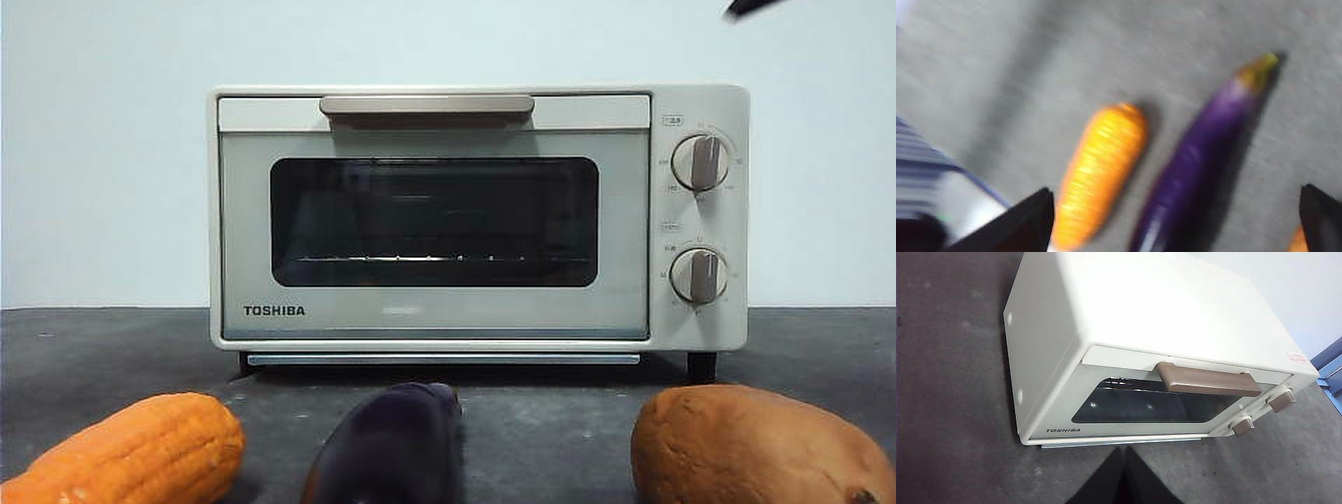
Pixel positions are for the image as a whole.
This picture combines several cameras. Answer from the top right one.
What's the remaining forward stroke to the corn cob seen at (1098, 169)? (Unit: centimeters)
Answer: About 22.3 centimeters.
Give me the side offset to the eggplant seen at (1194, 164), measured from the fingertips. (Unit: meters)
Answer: Right by 0.012 meters.
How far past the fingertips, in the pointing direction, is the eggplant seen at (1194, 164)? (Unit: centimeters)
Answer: About 18.0 centimeters.
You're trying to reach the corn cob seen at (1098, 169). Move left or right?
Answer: Left.
